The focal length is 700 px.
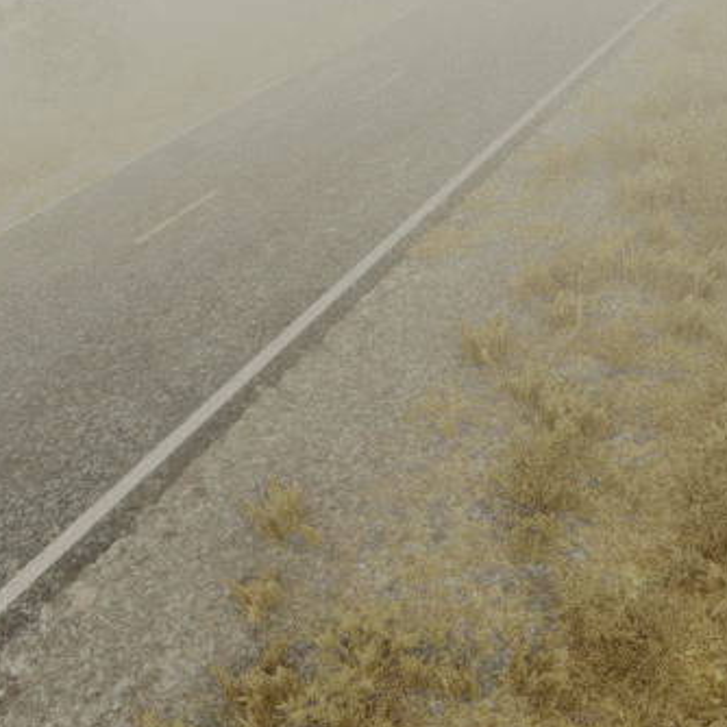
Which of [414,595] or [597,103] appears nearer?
[414,595]

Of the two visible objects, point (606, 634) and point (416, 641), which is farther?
point (416, 641)

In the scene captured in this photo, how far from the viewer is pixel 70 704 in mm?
4297

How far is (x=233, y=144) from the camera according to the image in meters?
13.0

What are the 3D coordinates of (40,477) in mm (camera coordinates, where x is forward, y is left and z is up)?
(5993, 2825, -1018)

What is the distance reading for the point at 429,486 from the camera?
5300 mm

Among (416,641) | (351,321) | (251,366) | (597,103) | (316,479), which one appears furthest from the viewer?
(597,103)

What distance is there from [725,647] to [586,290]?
3.93 m

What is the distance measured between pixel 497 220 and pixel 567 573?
520 cm

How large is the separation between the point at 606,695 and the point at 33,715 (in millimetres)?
3557

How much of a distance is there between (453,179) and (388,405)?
4729 millimetres

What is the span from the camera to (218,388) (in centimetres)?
669

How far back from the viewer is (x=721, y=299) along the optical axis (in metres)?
6.73

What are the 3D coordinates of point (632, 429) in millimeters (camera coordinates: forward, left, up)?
(5459, -2108, -542)

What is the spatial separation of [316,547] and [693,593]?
8.30 ft

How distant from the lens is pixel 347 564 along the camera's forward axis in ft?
15.8

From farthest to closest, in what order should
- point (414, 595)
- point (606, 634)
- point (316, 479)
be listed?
point (316, 479)
point (414, 595)
point (606, 634)

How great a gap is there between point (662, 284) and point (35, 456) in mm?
6153

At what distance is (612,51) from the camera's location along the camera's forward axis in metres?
13.6

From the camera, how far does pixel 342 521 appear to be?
17.0ft

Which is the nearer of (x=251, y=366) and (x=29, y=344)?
(x=251, y=366)

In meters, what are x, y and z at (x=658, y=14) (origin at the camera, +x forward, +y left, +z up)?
(15.34, -6.17, 7.23)

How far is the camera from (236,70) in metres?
18.7
